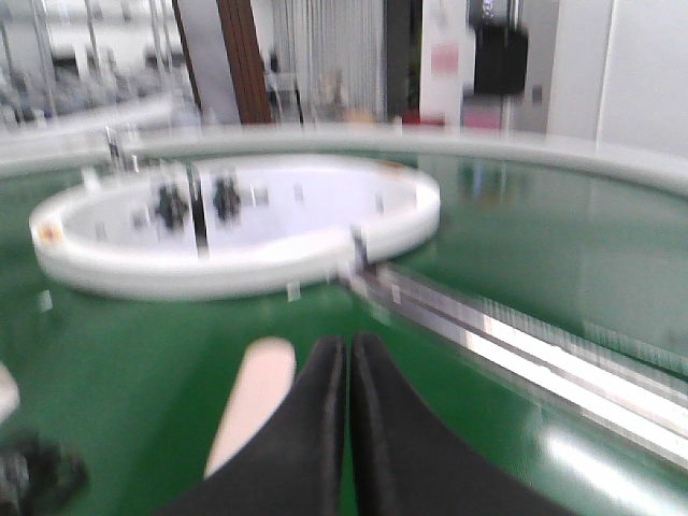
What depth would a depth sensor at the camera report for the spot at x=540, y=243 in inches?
30.3 in
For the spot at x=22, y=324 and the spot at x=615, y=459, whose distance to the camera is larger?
the spot at x=22, y=324
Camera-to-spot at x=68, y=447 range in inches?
15.1 in
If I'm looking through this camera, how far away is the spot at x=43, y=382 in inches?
18.2 in
